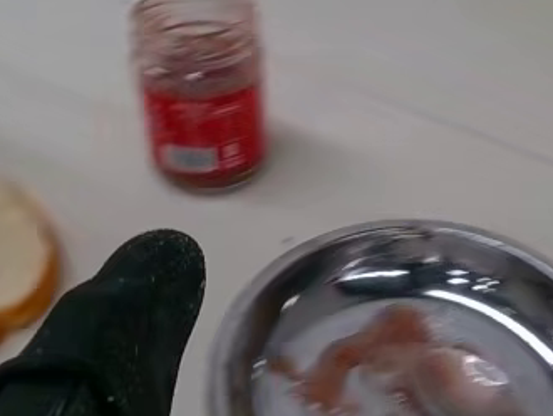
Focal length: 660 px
- Which is farther out, the point at (533, 405) or the point at (220, 145)?
- The point at (220, 145)
- Report the depth value at the point at (39, 391). In centimetres, please.
- 6.6 cm
- How much is the distance from the point at (265, 373) to the point at (39, 391), in centimetres?
- 18.7 cm
